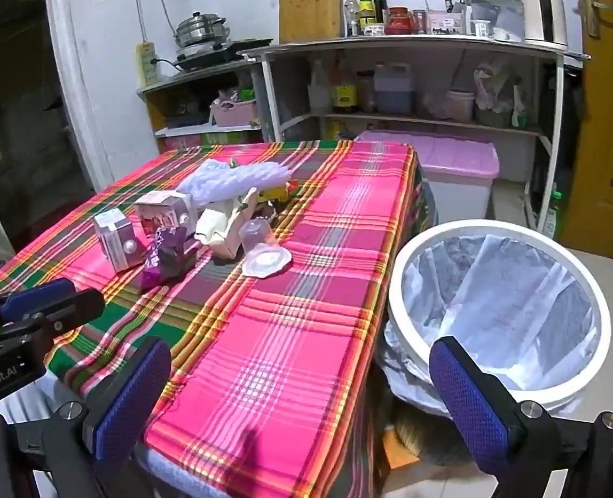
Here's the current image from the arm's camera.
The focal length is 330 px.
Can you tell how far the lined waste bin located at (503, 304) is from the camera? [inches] ~14.7 in
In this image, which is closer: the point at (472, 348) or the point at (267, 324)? the point at (267, 324)
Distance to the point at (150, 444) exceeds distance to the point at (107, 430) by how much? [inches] ~4.0 in
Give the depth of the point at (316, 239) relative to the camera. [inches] ~13.2 in
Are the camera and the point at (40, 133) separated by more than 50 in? yes
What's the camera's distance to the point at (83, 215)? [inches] ~19.9 in
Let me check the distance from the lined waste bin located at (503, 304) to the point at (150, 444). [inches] ~16.4 in
